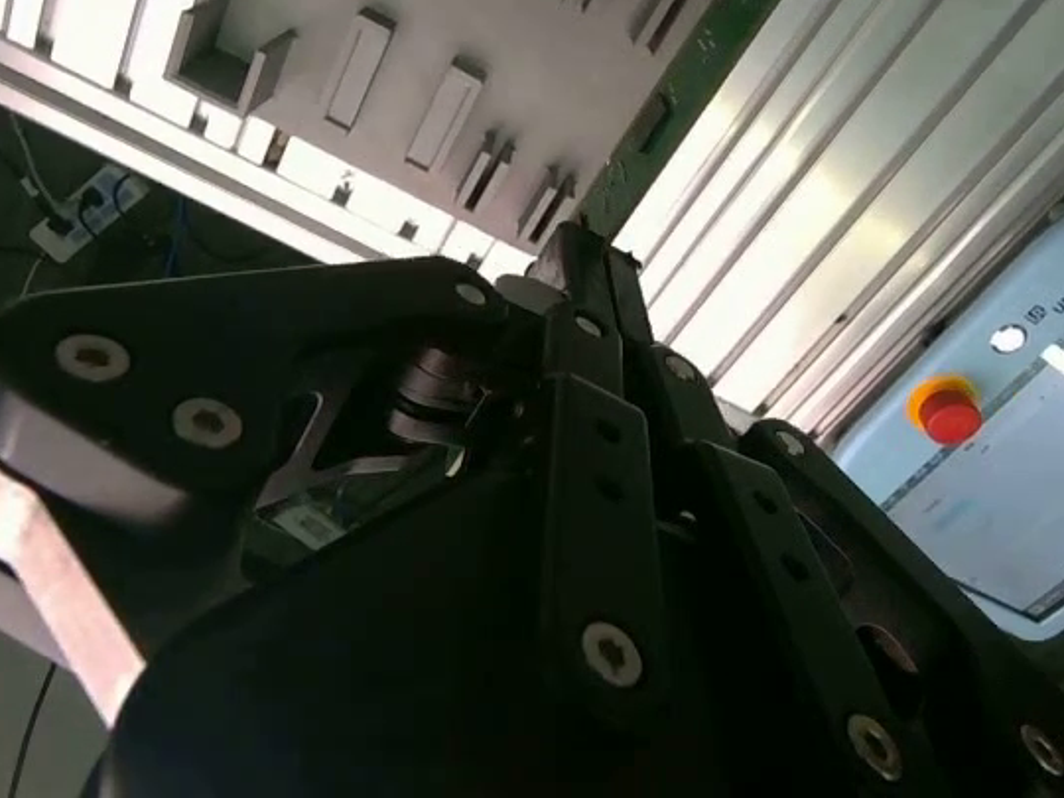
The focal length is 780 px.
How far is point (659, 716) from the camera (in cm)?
6.3
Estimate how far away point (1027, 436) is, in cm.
44.1
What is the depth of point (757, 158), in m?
0.397
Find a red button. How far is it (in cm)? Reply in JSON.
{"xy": [948, 414], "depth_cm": 41.2}
